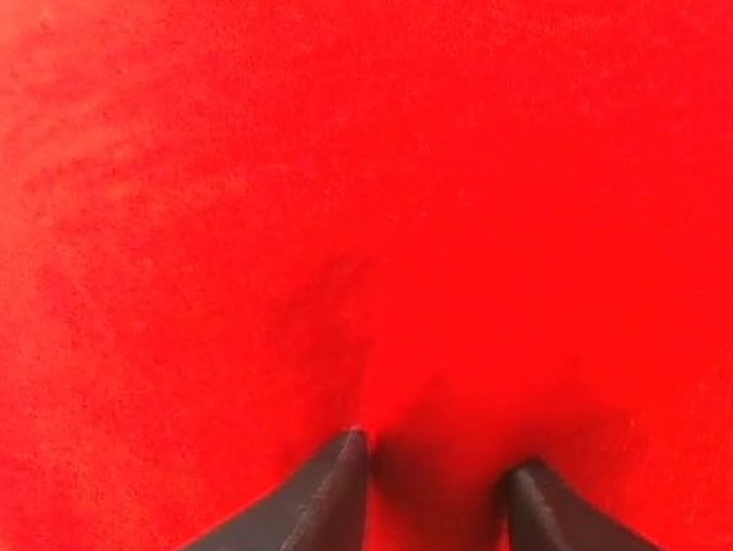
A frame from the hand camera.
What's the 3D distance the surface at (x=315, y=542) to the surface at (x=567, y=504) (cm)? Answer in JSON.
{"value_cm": 3}
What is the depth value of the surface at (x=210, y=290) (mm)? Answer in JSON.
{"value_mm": 162}
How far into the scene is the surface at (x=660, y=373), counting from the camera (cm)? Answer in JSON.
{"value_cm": 14}
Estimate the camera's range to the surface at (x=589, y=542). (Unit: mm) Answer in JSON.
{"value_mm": 87}
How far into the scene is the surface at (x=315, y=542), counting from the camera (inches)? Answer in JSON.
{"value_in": 4}
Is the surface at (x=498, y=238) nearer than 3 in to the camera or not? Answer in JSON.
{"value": false}
